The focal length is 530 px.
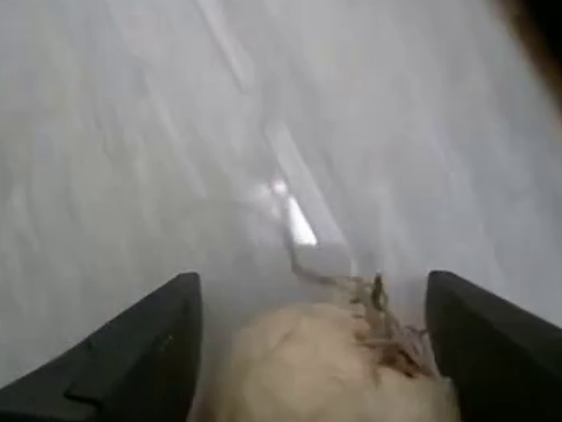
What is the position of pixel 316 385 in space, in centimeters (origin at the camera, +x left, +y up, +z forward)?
(-0.6, -2.9, 8.9)

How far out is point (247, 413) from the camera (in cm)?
9.0

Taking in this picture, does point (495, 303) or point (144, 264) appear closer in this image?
point (495, 303)

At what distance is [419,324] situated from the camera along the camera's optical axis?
5.02 inches

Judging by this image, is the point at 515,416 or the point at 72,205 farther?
the point at 72,205

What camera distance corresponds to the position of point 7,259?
122 mm

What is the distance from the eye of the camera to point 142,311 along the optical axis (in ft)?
0.28

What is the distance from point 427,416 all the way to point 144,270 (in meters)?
0.07

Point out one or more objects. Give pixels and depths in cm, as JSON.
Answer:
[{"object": "pale garlic", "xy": [321, 409], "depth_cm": 8.7}]

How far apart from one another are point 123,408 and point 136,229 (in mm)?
67

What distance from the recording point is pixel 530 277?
0.13 m

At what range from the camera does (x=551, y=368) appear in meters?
0.07

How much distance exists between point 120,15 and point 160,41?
0.53 inches

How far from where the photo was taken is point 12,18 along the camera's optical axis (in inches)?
5.43

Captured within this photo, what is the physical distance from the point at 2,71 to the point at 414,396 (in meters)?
0.12

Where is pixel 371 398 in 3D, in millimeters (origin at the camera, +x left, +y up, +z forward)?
(-15, -31, 89)

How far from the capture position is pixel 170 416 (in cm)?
8.4

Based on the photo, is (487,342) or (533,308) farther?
(533,308)
